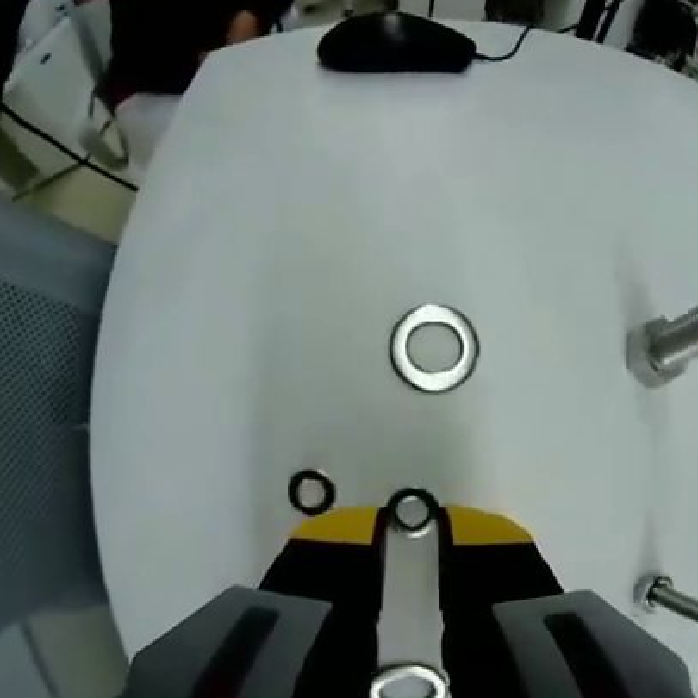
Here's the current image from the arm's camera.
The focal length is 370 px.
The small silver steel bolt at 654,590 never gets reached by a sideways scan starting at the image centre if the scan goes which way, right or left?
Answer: Left
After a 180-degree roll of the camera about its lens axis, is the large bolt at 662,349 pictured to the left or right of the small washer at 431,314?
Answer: Left
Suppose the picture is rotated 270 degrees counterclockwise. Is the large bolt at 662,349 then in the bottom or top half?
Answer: Bottom
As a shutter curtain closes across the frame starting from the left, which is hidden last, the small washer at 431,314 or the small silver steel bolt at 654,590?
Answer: The small silver steel bolt
